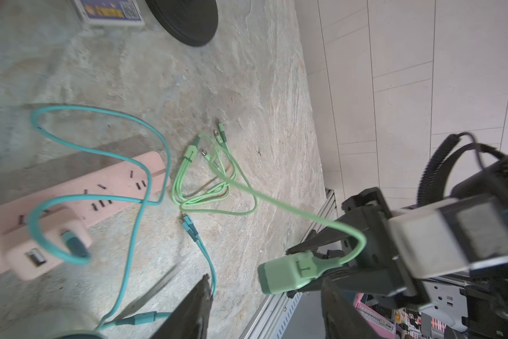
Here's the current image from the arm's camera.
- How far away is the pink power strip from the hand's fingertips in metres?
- roughly 0.191 m
